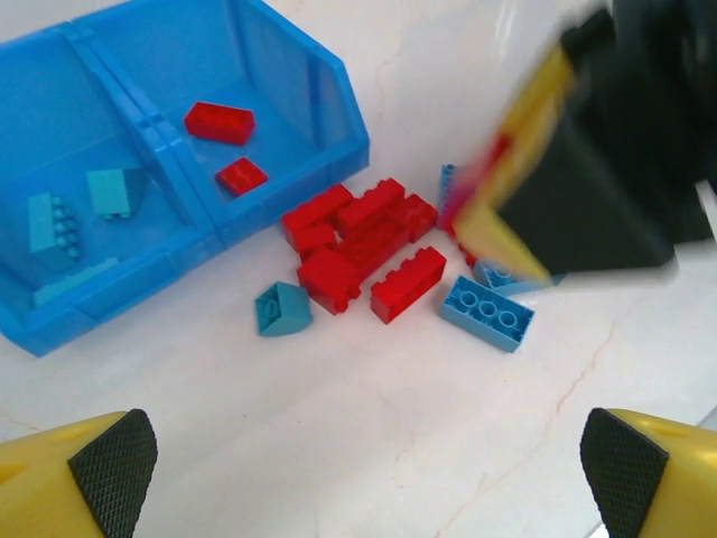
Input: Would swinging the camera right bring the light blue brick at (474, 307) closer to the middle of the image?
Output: Yes
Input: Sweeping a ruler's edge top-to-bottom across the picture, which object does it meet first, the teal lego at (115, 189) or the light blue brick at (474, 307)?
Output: The teal lego
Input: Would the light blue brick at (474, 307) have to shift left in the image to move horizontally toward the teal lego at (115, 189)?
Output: Yes
